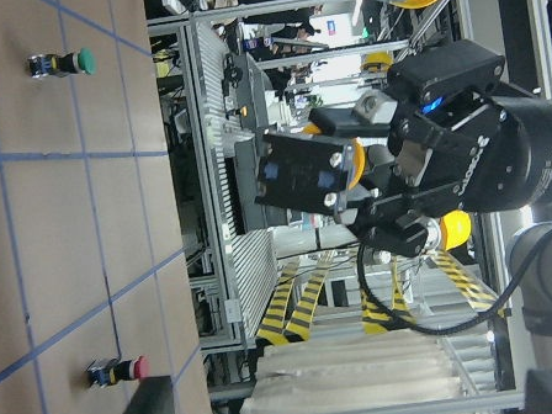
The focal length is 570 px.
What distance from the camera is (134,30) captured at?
126.5cm

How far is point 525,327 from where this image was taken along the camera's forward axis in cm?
55.2

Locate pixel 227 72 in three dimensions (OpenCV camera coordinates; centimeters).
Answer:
(-20.9, -58.1, 244.3)

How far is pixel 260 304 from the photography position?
97.88 inches

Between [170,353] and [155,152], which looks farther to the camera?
[155,152]

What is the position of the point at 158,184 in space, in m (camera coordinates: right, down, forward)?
(-0.265, -0.052, 1.301)

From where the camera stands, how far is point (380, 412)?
143.1 centimetres

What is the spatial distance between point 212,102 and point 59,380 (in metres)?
1.461

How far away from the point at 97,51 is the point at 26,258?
0.466 meters

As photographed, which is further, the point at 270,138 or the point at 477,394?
the point at 477,394

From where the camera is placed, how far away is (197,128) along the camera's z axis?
1.957m

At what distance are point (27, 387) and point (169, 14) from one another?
160.4 cm

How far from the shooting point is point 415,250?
36.8cm

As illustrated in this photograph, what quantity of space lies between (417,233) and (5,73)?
23.28 inches

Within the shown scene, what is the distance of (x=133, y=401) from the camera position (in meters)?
0.134

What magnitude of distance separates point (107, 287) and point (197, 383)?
21.21 inches

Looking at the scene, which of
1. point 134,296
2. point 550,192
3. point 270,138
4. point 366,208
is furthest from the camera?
point 134,296

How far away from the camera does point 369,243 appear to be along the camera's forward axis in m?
0.356

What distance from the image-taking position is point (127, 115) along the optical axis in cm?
115.2

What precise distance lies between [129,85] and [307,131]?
3.135 feet

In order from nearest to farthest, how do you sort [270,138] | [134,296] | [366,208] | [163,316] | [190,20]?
[270,138] < [366,208] < [134,296] < [163,316] < [190,20]

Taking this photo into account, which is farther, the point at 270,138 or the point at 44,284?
the point at 44,284

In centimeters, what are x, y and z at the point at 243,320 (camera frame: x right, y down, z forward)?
(-11.5, 40.3, 205.4)
